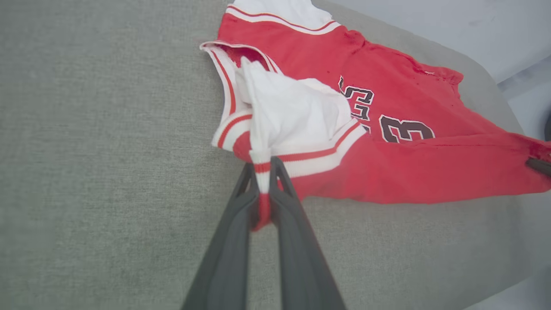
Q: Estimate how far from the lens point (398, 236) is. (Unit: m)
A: 0.233 meters.
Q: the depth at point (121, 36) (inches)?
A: 8.2 inches.
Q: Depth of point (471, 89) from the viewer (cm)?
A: 41.5 centimeters.
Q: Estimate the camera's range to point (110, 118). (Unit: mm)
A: 176 millimeters.
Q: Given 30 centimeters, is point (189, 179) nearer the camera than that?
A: Yes.
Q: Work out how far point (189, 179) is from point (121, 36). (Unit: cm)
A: 16.6 centimeters.
